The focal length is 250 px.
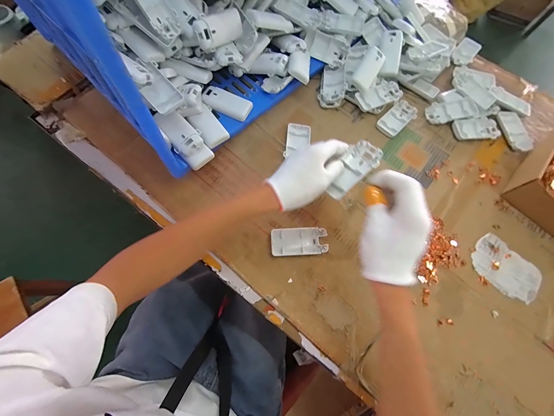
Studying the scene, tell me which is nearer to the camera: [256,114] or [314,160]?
[314,160]

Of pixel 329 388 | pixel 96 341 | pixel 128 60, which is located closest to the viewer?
pixel 96 341

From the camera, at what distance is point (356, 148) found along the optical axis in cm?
37.0

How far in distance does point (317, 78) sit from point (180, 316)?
56.1 centimetres

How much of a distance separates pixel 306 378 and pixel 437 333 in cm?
49.2

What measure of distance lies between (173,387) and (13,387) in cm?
25.0

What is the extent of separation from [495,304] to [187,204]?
1.769 ft

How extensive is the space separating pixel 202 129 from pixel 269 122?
5.38 inches

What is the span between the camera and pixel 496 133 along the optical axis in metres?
0.515

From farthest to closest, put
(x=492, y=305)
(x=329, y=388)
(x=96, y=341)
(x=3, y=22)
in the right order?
(x=329, y=388) > (x=3, y=22) > (x=492, y=305) > (x=96, y=341)

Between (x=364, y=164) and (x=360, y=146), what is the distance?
0.028 meters

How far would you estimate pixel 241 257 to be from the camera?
41.9 cm

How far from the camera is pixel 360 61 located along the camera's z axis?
0.507m

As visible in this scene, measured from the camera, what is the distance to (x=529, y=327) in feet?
1.327

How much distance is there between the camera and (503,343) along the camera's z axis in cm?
39.3

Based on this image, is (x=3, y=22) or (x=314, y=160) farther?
(x=3, y=22)

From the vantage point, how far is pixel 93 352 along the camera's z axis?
25.4 cm

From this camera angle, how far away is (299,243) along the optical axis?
42.7 centimetres

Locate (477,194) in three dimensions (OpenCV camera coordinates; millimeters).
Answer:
(380, -26, 475)

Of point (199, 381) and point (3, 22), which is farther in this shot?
point (3, 22)

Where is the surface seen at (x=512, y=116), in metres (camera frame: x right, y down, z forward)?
(0.497, -0.193, 0.530)

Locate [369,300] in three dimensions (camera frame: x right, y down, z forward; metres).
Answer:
(0.150, 0.151, 0.409)

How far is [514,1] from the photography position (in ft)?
4.742
